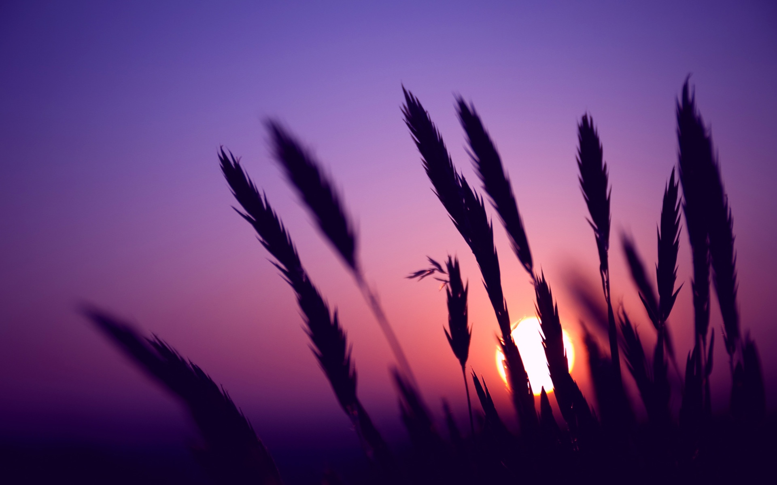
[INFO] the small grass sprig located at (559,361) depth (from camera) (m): 0.174
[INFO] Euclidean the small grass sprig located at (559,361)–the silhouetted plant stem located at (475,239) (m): 0.057
